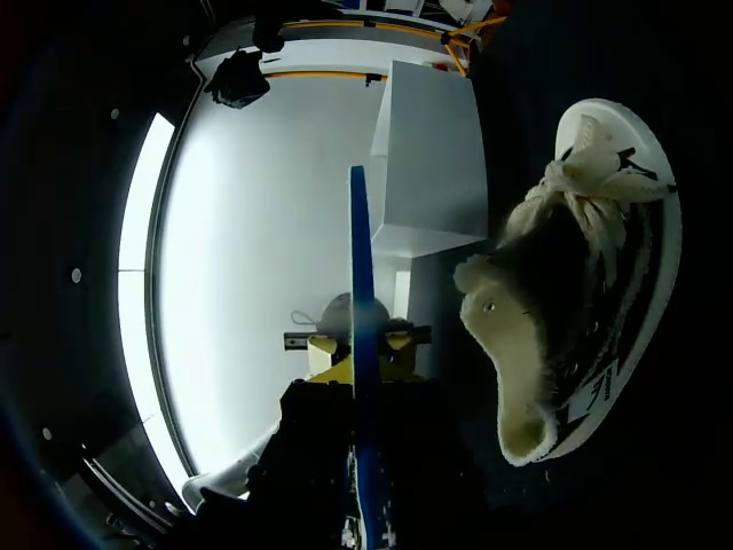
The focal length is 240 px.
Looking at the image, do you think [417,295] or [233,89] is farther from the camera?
[233,89]

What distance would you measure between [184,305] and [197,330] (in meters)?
0.224

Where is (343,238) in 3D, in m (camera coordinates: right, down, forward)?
(-0.162, -0.219, 1.563)

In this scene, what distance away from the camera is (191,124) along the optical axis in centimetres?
142.5

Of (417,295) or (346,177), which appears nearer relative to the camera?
(417,295)

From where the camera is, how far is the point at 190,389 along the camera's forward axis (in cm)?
152.5

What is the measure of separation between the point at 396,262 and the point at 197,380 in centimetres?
191.4

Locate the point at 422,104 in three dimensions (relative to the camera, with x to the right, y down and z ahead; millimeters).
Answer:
(77, -238, 277)

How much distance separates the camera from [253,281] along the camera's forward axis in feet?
5.015

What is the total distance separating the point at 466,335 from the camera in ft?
1.053

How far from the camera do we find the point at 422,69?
28.0 centimetres

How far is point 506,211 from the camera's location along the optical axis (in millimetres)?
245

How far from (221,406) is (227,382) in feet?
0.966

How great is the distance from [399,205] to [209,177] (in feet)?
6.073

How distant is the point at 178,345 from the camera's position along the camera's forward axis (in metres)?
1.502

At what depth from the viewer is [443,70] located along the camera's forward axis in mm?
305

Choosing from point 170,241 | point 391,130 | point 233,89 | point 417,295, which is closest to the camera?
point 391,130

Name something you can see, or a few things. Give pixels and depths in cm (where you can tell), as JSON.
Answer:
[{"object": "insole", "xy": [361, 288]}, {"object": "shoe", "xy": [584, 288]}, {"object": "white shoebox", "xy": [430, 160], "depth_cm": 27.5}]
